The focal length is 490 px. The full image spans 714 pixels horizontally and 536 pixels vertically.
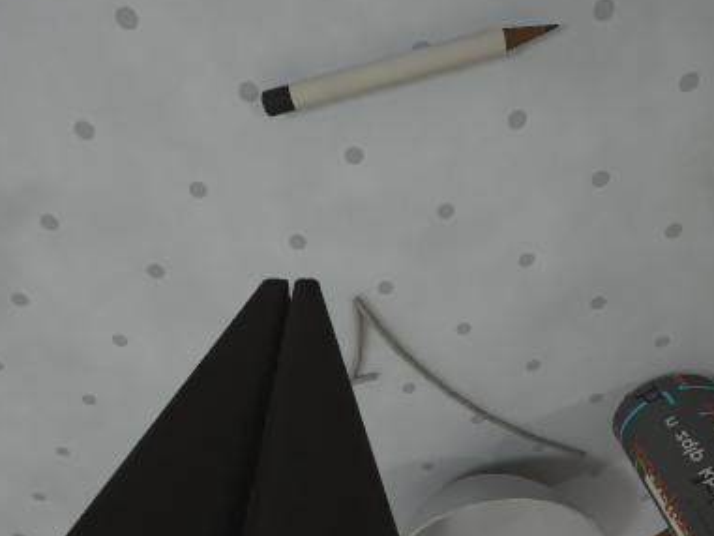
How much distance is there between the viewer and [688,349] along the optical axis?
1.016ft

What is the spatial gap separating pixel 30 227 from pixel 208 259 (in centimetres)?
9.1

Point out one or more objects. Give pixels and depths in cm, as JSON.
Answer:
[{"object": "marker", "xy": [398, 68], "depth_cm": 20.6}]

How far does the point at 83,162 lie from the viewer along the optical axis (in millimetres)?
238

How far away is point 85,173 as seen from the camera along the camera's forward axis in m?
0.241

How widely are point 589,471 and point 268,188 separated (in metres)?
0.318

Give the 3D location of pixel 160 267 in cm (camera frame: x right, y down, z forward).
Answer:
(-10.8, -0.1, 27.1)

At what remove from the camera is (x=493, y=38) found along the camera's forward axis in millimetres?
201

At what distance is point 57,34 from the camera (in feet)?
0.682

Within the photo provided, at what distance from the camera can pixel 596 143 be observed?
23.7 centimetres

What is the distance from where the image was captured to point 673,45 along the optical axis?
213 mm

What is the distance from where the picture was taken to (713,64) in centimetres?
21.8

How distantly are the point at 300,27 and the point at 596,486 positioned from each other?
385mm

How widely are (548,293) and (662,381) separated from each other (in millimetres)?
106

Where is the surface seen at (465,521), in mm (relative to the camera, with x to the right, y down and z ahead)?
(86, 199, 395)
